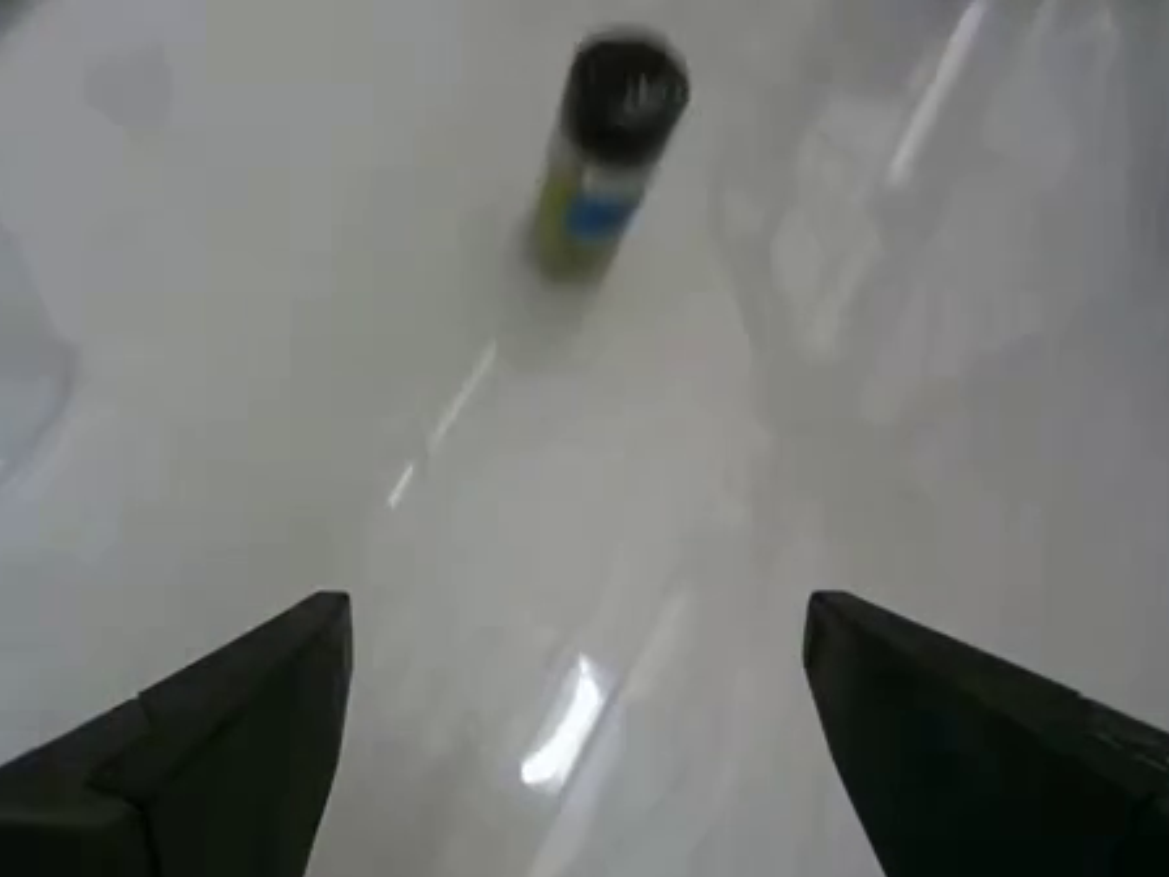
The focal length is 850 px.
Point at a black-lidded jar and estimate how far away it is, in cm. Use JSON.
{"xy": [630, 82], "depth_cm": 29.9}
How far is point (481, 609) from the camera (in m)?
0.342
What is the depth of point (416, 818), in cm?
31.5
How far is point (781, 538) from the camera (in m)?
0.369
